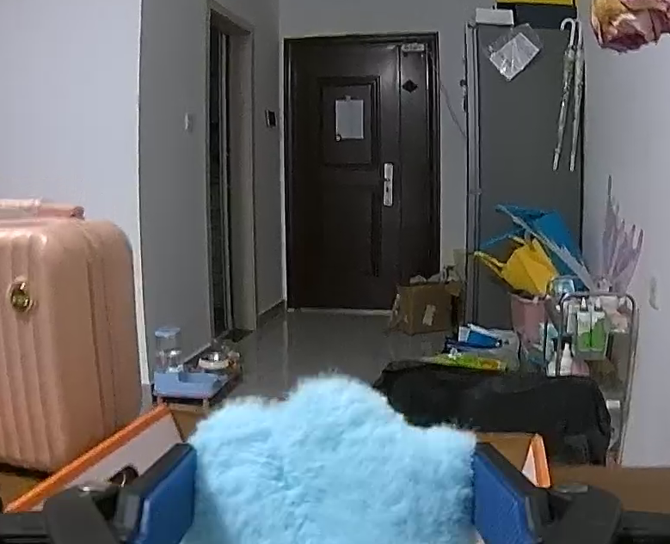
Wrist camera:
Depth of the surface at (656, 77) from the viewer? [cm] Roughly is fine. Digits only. 165
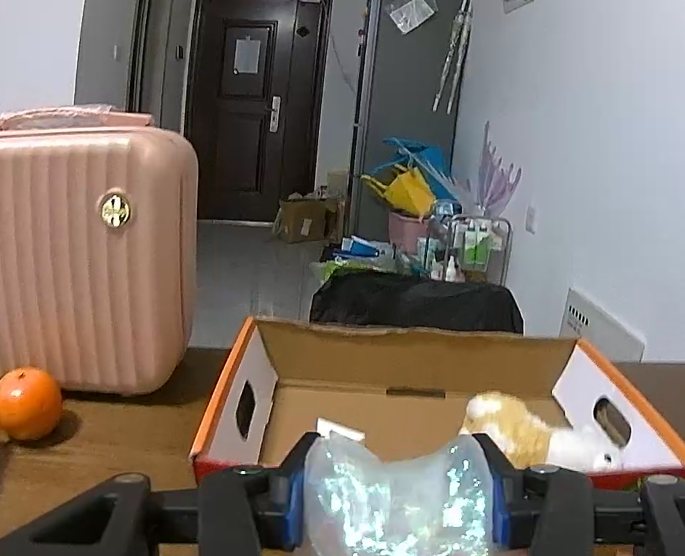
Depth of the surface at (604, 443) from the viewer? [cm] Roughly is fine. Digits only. 36
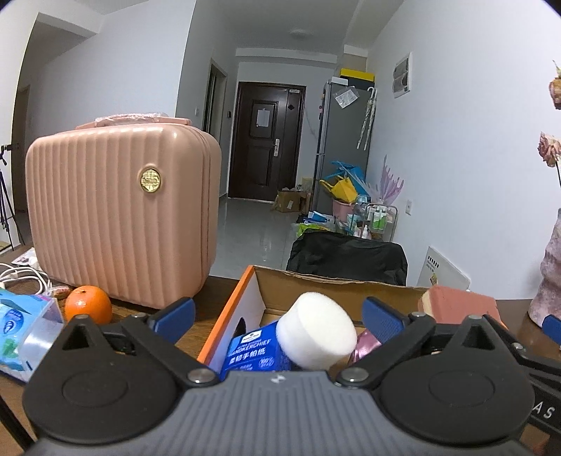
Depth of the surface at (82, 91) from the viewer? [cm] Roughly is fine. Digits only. 206
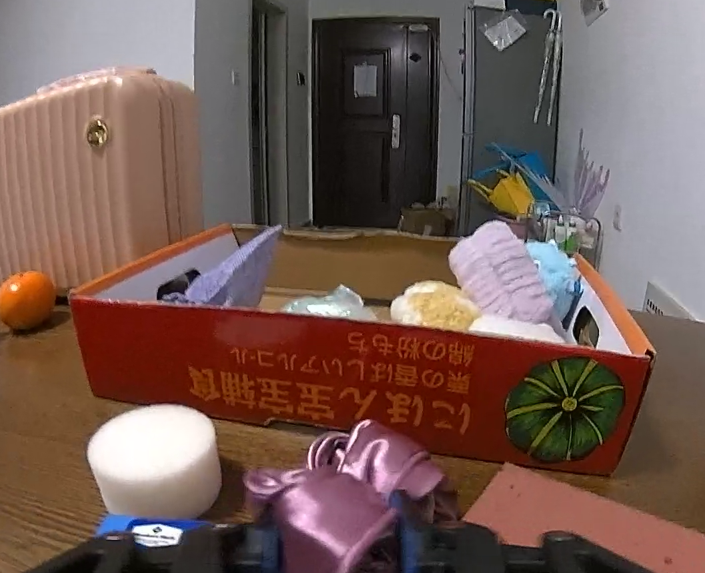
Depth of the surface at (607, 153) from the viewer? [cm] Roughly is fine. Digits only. 175
